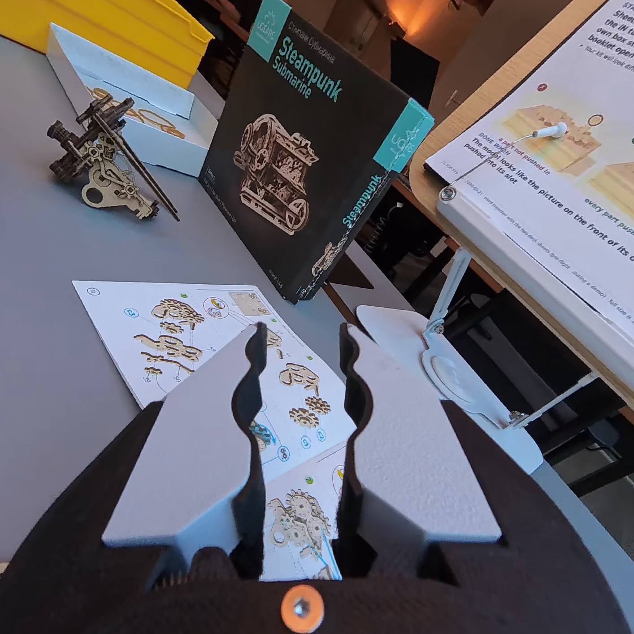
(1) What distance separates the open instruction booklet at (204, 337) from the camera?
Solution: about 23.0 cm
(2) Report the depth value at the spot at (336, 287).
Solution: about 41.3 cm
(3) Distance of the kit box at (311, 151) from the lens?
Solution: about 30.0 cm
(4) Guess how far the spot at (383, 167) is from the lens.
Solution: about 26.3 cm
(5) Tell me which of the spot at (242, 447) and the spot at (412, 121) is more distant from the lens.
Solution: the spot at (412, 121)
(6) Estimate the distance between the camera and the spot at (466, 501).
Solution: about 6.6 cm
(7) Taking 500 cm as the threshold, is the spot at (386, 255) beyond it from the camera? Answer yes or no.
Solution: no
